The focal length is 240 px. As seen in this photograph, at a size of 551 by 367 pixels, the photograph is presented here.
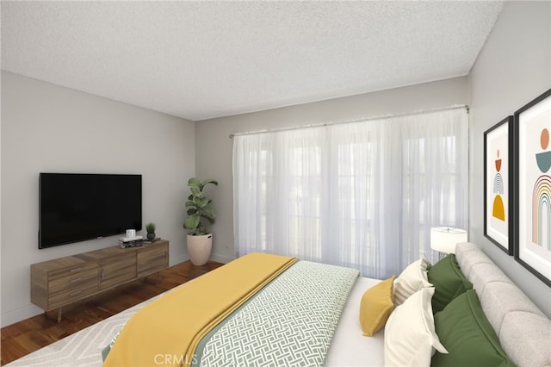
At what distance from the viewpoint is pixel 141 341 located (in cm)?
155

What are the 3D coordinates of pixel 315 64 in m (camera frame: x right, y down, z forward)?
(0.42, -1.24, 2.53)

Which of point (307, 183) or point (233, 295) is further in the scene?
point (307, 183)

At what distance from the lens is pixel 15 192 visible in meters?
2.67

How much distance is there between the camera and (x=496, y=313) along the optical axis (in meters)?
1.09

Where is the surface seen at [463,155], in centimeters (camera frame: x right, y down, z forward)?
(213, -32, 277)

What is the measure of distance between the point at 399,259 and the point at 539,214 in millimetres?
2214

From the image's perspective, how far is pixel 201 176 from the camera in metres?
4.90

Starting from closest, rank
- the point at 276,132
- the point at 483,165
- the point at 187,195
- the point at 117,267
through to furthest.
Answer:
the point at 483,165 → the point at 117,267 → the point at 276,132 → the point at 187,195

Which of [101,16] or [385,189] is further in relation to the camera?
[385,189]

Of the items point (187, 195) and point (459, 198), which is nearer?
point (459, 198)

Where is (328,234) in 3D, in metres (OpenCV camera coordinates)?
(0.78, 0.76, 3.61)

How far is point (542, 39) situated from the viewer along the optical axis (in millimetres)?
1161

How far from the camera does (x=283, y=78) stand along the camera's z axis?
2.88 m

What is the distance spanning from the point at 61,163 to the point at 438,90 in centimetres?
473

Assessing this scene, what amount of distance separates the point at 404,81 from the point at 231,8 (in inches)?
90.1

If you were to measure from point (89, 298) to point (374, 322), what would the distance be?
3.51 m

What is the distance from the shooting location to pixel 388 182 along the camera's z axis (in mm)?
3188

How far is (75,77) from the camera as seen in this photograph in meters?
2.79

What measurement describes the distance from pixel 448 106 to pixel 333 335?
284 centimetres

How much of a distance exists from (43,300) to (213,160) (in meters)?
3.01

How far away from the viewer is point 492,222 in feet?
5.90

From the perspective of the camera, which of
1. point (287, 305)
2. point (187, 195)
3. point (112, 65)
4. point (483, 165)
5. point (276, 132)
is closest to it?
point (287, 305)
